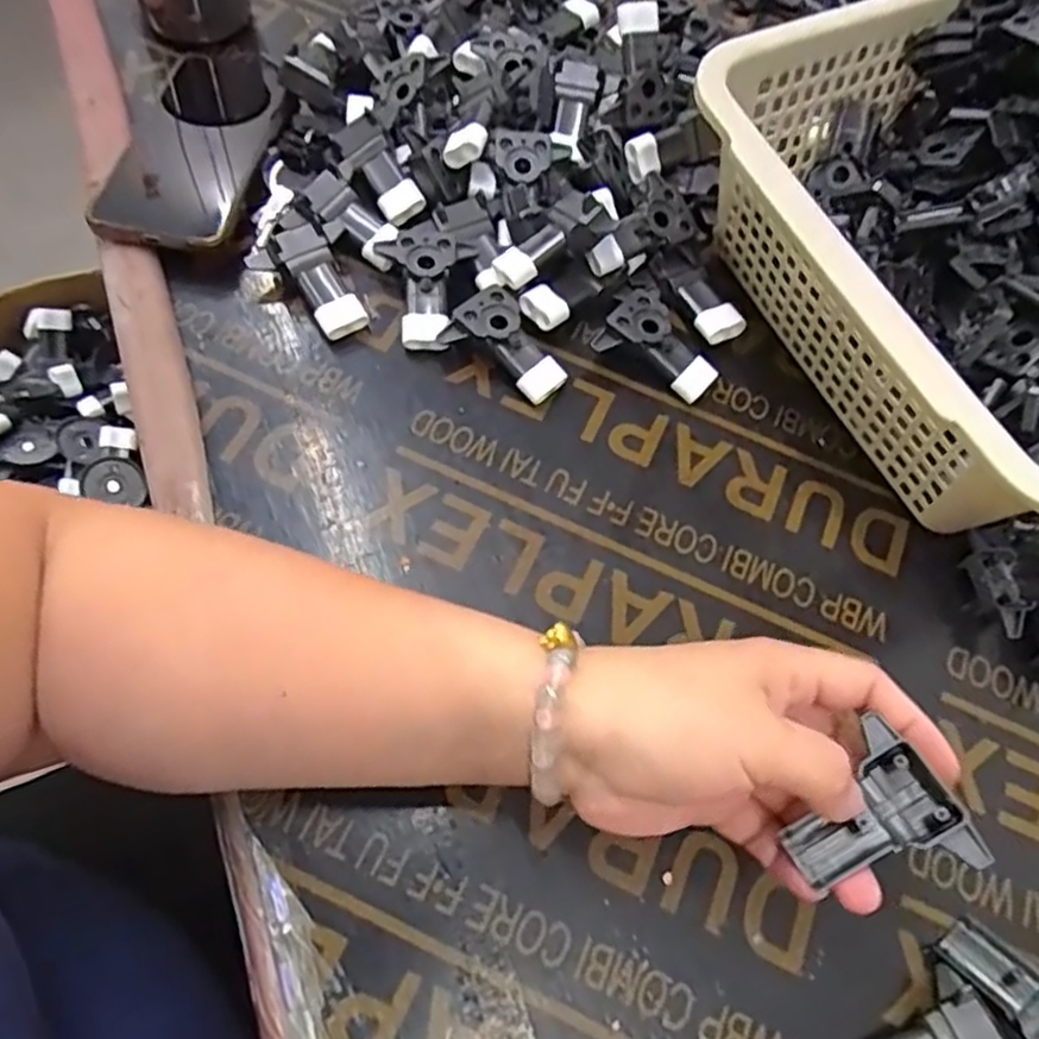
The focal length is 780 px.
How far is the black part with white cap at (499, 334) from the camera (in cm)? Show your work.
Edges: (454, 308), (565, 383)
True span ≈ 7.4 cm
Span in pixels = sqrt((565 - 454)^2 + (383 - 308)^2) = 134 px
Depth = focal length * true span / span in pixels = 780 * 7.4 / 134 = 43.1 cm
